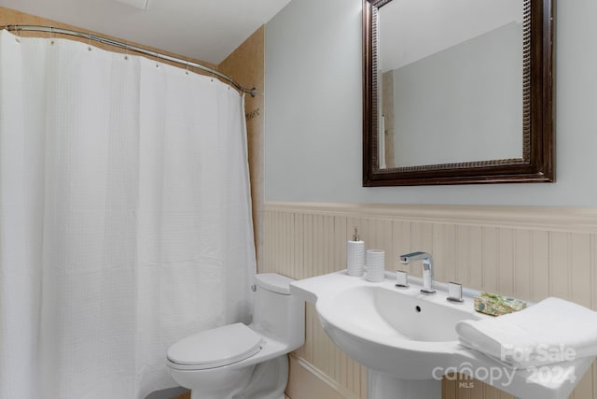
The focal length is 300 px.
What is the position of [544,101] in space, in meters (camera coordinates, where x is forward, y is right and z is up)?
(0.82, 0.68, 0.27)

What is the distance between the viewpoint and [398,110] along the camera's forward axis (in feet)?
3.92

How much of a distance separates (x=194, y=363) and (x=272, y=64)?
1.71 metres

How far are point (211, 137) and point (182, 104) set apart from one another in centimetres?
23

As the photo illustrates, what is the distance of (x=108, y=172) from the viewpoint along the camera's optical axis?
143cm

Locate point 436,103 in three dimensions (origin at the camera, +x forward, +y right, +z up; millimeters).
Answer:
(1079, 496, 347)

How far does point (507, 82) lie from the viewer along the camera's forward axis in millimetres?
904

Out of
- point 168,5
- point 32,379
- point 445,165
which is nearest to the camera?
point 445,165

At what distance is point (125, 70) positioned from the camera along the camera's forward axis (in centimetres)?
148

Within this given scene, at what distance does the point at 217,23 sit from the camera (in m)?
1.98

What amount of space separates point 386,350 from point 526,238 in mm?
556

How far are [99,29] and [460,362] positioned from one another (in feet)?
8.83

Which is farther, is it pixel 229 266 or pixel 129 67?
pixel 229 266

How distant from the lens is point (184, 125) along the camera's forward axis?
1658 millimetres

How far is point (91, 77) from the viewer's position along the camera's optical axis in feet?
4.54

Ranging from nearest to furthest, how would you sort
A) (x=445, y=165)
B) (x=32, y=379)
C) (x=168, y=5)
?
(x=445, y=165)
(x=32, y=379)
(x=168, y=5)

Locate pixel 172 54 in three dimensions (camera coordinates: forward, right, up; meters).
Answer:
(2.42, -1.02, 1.17)

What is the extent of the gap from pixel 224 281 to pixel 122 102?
1.11 metres

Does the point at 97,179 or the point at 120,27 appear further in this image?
the point at 120,27

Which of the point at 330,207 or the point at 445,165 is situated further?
the point at 330,207

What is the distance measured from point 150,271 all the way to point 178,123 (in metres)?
0.80

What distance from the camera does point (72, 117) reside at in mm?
1333

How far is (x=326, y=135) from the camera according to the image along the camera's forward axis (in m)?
1.51
